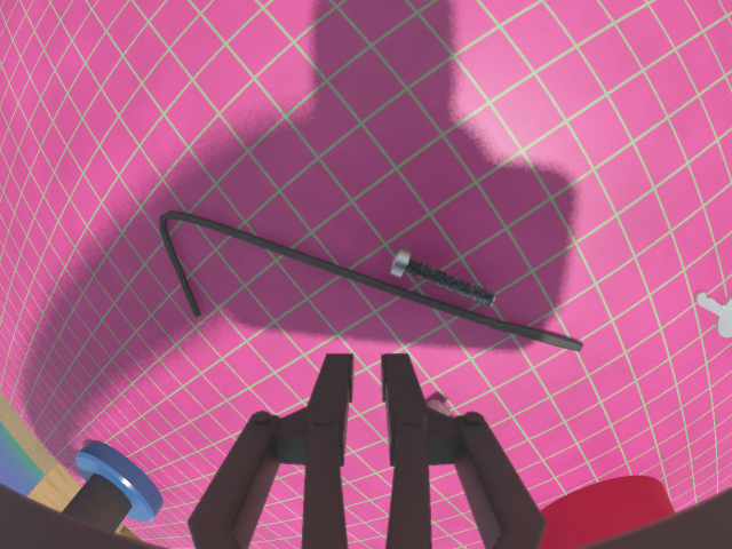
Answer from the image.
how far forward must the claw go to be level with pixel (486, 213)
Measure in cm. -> 1.4 centimeters.
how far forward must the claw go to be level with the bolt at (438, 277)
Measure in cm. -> 1.2 centimeters.
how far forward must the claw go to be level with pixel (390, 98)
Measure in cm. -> 1.4 centimeters.
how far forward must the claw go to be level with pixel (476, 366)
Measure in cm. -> 2.3 centimeters.
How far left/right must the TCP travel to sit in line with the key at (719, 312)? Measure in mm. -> Right by 166 millimeters.
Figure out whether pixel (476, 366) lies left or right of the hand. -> Right.
